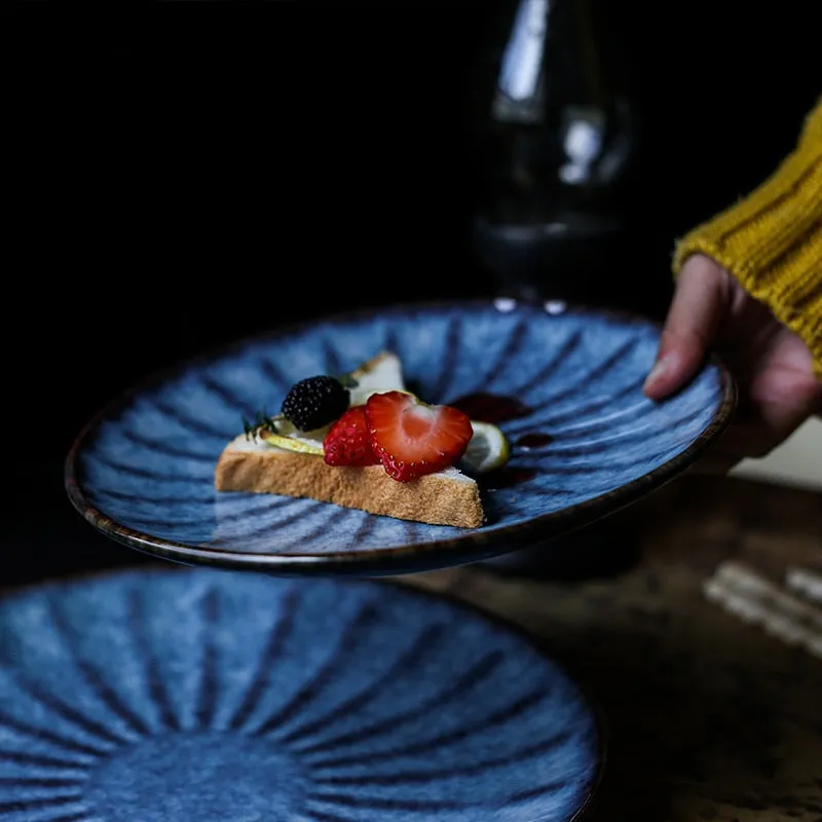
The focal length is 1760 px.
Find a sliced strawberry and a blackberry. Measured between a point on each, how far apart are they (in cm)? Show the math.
Sliced strawberry: pixel (415, 435), depth ≈ 63.9 cm
Blackberry: pixel (315, 402), depth ≈ 66.8 cm
Difference across the image ≈ 4.0 cm
Depth difference = 66.8 − 63.9 = 2.9 cm
Straight-line distance = √(difference across the image² + depth difference²) = √(4.0² + 2.9²) = 4.9 cm
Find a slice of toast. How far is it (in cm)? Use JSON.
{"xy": [352, 481], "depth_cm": 64.6}
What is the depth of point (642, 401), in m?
0.679
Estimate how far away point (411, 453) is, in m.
0.634
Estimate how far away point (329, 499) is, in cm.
65.8
